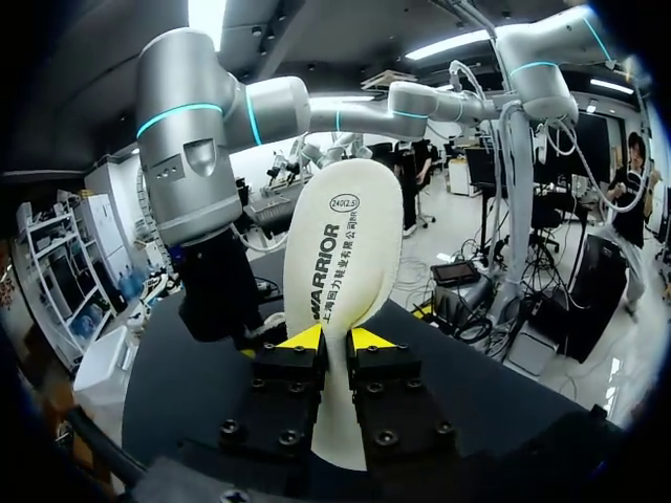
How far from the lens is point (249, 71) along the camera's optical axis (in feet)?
10.170

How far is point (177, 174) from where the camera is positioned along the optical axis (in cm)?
15.7

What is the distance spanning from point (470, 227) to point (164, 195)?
2848 millimetres

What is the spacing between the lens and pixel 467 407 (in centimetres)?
20.0

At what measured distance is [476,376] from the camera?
0.777 feet

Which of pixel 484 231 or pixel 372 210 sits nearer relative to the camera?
pixel 372 210

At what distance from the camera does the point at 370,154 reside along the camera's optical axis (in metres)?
1.808

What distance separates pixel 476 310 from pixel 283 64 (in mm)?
4965

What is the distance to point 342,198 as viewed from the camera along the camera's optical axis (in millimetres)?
140

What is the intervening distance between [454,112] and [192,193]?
77.5cm

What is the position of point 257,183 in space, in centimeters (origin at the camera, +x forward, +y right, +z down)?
(396.2, -154.3, -120.2)

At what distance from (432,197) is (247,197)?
3.339m

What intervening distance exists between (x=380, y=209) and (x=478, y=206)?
3.611 m

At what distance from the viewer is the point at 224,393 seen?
0.293 meters

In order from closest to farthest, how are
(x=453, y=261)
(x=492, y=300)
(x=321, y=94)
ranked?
1. (x=492, y=300)
2. (x=453, y=261)
3. (x=321, y=94)

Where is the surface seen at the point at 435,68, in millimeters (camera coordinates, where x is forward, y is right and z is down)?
(3410, 2202, -3997)

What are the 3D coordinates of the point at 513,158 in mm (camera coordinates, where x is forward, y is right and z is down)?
(611, 684, -341)

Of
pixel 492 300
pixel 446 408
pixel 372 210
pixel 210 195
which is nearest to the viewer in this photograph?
pixel 372 210

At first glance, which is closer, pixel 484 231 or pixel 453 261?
pixel 484 231

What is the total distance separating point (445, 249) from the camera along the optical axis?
2045 millimetres

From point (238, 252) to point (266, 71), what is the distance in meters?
4.511

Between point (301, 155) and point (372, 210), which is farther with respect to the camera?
point (301, 155)

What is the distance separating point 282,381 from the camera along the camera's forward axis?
7.4 cm
